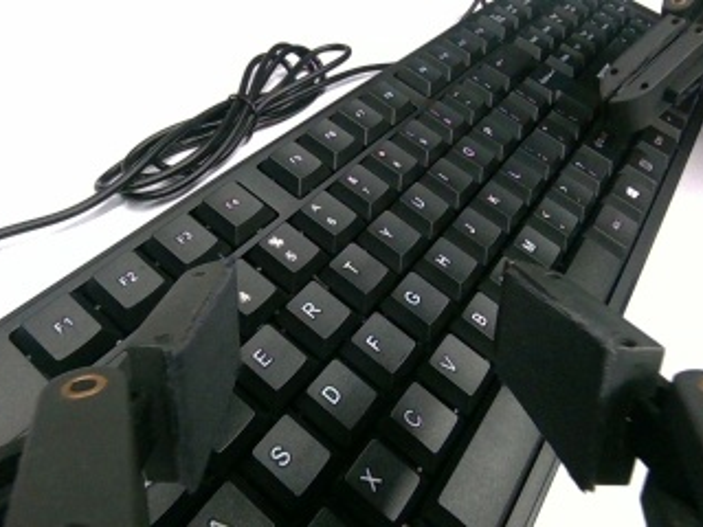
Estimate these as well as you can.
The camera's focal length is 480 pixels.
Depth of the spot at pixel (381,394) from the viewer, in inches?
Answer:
4.8 inches
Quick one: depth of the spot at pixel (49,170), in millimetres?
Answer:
161 millimetres
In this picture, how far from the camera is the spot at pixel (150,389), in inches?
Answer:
2.6 inches
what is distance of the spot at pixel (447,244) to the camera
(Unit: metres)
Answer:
0.154 metres
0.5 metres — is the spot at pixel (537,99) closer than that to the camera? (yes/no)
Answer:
yes
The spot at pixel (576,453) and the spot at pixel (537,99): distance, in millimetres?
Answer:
180 millimetres
